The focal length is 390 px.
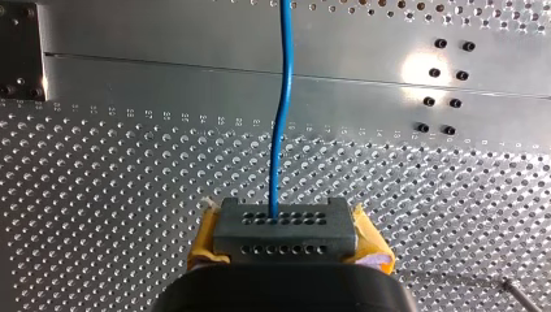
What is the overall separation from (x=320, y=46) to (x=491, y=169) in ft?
0.807

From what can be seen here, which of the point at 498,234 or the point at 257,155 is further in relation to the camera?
the point at 498,234

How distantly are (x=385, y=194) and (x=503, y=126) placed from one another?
150 mm

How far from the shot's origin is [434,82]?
0.426m

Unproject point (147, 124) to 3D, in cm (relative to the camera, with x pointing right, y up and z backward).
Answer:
(-14.5, 4.8, -43.9)

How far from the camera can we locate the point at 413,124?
1.444 feet

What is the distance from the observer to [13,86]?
0.421 metres

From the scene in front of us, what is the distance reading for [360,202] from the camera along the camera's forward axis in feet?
1.538

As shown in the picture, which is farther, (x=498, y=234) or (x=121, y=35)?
(x=498, y=234)

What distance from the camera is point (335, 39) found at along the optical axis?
1.352ft

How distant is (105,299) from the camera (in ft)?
1.674

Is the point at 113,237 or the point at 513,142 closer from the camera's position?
the point at 513,142

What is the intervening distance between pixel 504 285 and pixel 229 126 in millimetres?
405

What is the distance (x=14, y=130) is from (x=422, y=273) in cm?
51.5

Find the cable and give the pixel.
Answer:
(280, 130)

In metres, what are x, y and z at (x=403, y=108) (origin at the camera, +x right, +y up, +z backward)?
(0.140, 0.065, -0.435)

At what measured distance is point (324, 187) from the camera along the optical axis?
46.3 cm

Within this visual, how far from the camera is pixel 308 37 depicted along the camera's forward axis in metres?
0.411
